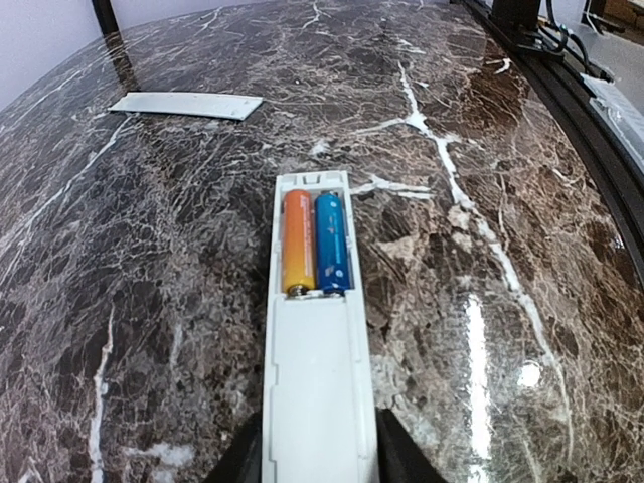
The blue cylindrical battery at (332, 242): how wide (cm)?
1 cm
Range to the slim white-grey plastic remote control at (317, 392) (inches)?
3 in
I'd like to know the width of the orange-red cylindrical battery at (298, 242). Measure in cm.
1 cm
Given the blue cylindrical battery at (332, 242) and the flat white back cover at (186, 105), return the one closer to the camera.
The blue cylindrical battery
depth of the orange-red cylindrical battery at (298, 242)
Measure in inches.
5 in
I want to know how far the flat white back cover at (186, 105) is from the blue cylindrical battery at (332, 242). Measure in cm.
19 cm
